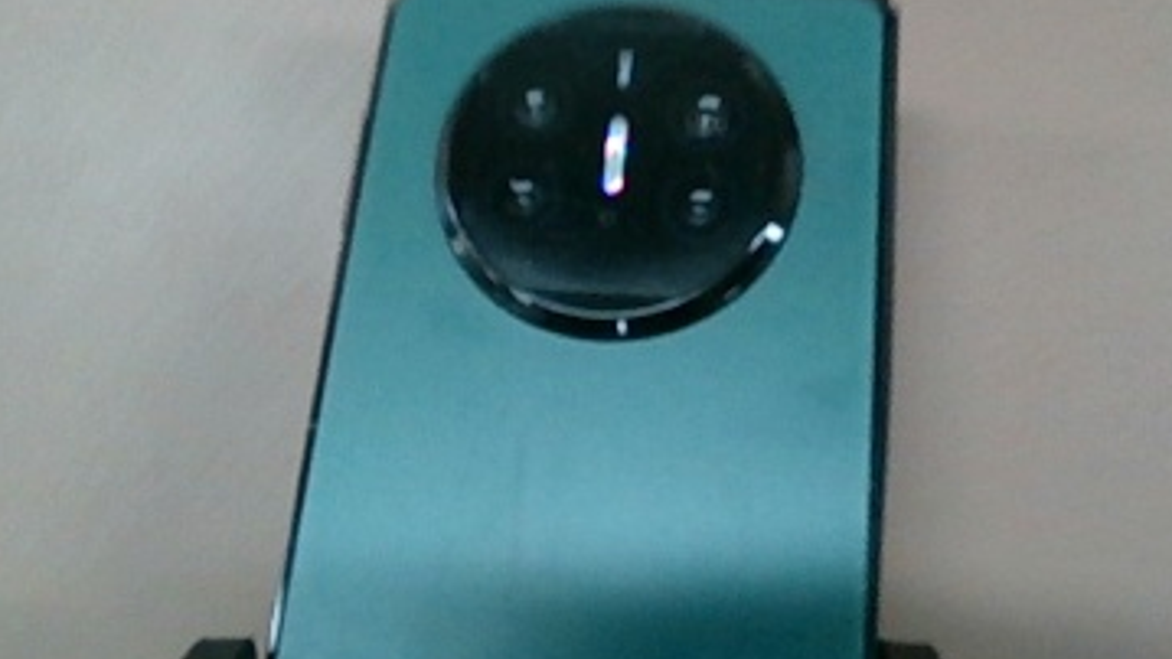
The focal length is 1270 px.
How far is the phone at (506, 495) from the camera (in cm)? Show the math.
True size ≈ 6.9 cm
Edge pixels: (301, 491), (879, 505)
Apparent size = √((879 − 301)² + (505 − 491)²) = 578 px
Depth = focal length × true size / apparent size = 1270 × 6.9 / 578 = 15.2 cm
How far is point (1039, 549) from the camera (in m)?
0.208
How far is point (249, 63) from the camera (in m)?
0.214
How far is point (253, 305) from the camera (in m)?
0.209
